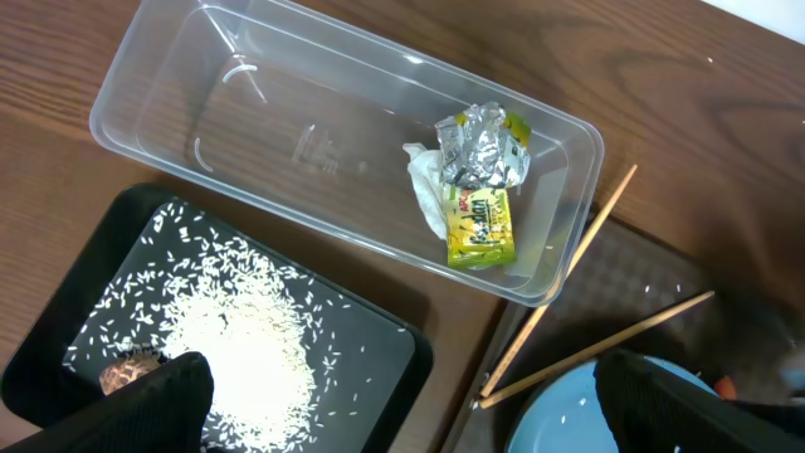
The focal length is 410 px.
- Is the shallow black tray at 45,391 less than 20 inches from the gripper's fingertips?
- yes
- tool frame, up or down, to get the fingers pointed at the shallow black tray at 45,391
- down
